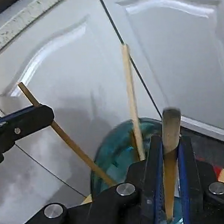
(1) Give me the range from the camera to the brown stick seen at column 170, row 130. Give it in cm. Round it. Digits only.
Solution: 11
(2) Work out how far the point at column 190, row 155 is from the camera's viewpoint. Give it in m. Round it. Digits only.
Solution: 0.10
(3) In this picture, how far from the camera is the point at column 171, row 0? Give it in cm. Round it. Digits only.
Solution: 47
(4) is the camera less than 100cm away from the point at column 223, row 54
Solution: yep
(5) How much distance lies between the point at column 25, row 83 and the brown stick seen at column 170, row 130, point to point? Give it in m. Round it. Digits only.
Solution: 0.56
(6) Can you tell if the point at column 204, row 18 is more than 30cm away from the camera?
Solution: yep
